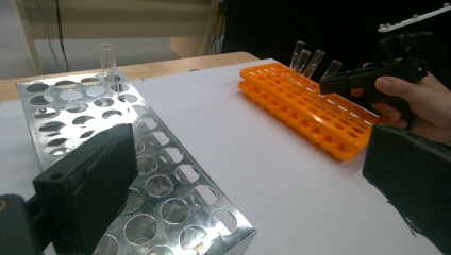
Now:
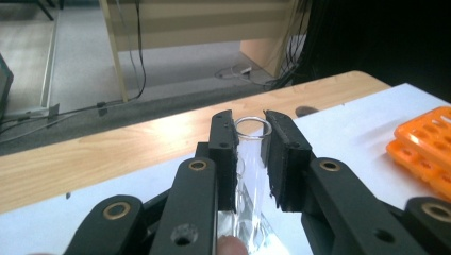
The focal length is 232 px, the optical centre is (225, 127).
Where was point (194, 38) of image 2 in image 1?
[120, 32]
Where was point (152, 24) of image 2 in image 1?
[73, 15]
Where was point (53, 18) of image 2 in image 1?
out of view
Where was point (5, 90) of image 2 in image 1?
out of view
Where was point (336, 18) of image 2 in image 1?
[246, 20]
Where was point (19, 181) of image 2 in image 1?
out of view
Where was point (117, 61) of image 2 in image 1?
[34, 49]
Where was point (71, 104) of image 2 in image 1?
out of view
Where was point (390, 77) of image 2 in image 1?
hidden
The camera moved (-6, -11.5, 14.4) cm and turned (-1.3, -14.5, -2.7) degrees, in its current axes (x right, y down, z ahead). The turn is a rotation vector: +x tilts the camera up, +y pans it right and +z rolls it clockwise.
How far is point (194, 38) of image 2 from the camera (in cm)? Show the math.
Same point in image 1: (120, 32)
Lens distortion: small
Corrected for the turn = (120, 32) rotated by (1.3, 14.5, 2.7) degrees = (188, 30)
Disparity in y = 30 - 38 = -8 px, too small to triangulate
Estimated depth ≈ 142.9 cm
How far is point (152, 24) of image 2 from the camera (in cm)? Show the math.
Same point in image 1: (73, 15)
Lens distortion: small
Corrected for the turn = (73, 15) rotated by (1.3, 14.5, 2.7) degrees = (150, 17)
Disparity in y = 17 - 24 = -7 px, too small to triangulate
Estimated depth ≈ 126.9 cm
